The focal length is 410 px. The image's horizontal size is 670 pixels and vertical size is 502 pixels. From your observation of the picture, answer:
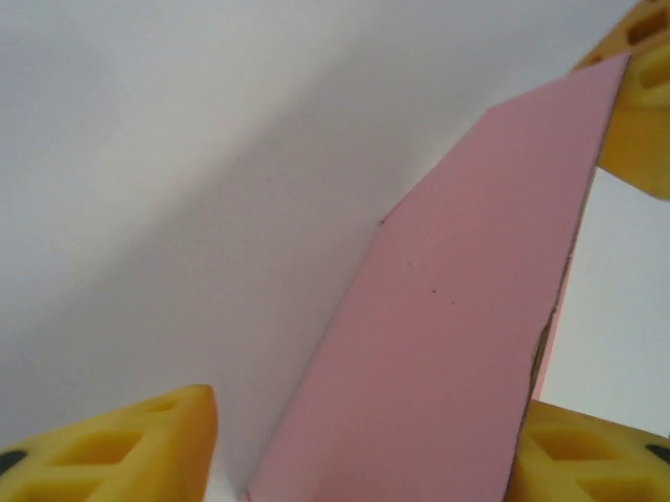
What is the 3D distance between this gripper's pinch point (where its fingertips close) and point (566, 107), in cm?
8.7

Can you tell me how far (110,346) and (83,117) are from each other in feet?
0.351

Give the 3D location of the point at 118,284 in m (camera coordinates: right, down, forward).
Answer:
(-0.092, 0.015, 0.176)

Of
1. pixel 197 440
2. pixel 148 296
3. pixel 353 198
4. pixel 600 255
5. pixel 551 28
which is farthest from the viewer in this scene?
pixel 551 28

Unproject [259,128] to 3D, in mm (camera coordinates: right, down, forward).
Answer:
(-38, -65, 215)

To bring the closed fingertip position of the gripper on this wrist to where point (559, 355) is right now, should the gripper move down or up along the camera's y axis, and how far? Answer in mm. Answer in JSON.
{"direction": "down", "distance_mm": 25}

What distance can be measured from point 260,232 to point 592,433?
159 mm

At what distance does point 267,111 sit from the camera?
21.9 centimetres

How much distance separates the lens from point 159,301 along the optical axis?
179 mm

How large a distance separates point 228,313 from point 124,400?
0.054m

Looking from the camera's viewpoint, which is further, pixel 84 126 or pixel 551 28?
pixel 551 28

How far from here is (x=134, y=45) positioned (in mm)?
207

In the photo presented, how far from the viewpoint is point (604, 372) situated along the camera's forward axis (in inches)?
9.43

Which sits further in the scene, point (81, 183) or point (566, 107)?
point (81, 183)

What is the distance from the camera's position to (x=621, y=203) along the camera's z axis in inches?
11.18

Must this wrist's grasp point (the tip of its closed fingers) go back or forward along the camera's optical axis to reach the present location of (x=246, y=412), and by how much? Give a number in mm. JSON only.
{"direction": "forward", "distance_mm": 84}

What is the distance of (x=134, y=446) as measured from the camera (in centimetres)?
6.6

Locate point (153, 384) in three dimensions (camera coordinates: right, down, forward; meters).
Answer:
(-0.074, 0.056, 0.170)

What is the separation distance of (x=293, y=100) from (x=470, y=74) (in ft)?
0.417

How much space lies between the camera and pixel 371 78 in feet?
0.807

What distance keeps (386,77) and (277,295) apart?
5.91 inches

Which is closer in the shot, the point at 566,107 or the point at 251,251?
the point at 566,107

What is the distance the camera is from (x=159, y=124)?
0.656 feet

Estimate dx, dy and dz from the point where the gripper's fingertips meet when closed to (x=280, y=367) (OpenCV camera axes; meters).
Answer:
(-0.025, 0.018, 0.093)

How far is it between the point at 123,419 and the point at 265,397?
114 mm

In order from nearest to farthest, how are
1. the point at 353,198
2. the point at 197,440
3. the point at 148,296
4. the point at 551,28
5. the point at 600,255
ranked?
the point at 197,440 < the point at 148,296 < the point at 353,198 < the point at 600,255 < the point at 551,28

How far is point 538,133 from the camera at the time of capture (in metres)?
0.101
